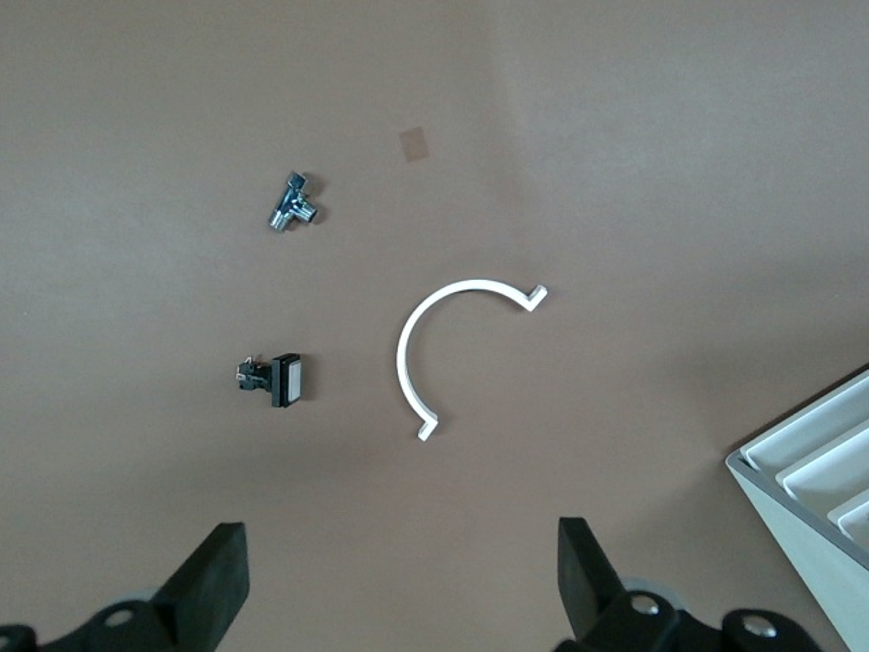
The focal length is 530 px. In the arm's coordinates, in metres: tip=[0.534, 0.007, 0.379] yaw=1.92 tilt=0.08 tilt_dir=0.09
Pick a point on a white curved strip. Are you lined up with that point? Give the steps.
White curved strip: pixel (530, 302)
Spot straight below the gripper: (436, 329)
Error right in the picture ~ 0.093 m
Error up in the picture ~ 0.028 m
Picture right, in the arm's axes = (cos(yaw), sin(yaw)) = (cos(1.92), sin(1.92)) = (-0.342, 0.940)
Picture up, in the arm's axes = (-sin(yaw), cos(yaw)) = (-0.940, -0.342)
Move = error right * picture right + error up * picture up = 0.093 * (-0.342, 0.940) + 0.028 * (-0.940, -0.342) = (-0.058, 0.078) m
Target = tip + move = (0.534, 0.007) + (-0.058, 0.078) = (0.476, 0.085) m
Length of the move = sqrt((-0.058)**2 + 0.078**2) = 0.097 m
Lined up (within 0.02 m)? 0.097 >= 0.02, so no
